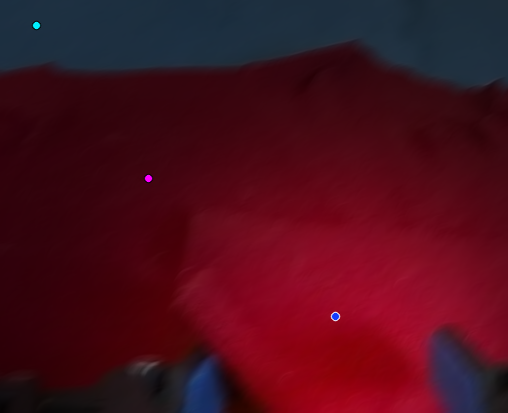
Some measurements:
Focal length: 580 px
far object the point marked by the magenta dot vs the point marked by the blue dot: The point marked by the magenta dot
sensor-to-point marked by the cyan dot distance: 26 cm
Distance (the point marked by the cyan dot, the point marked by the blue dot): 21 cm
